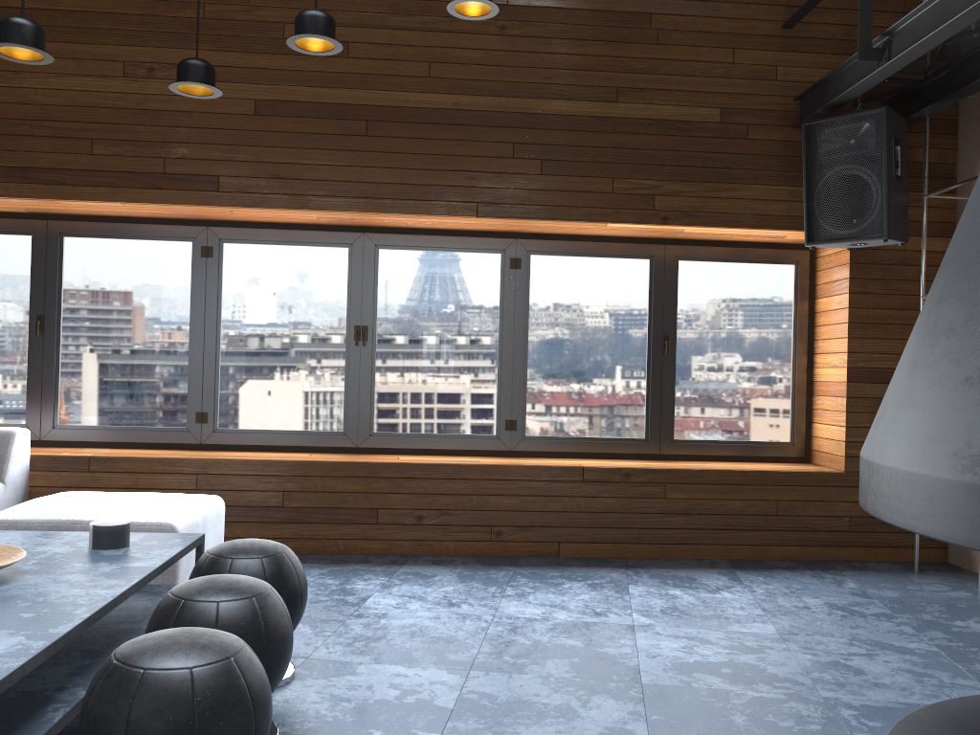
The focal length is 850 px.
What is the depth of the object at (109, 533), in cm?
289.6
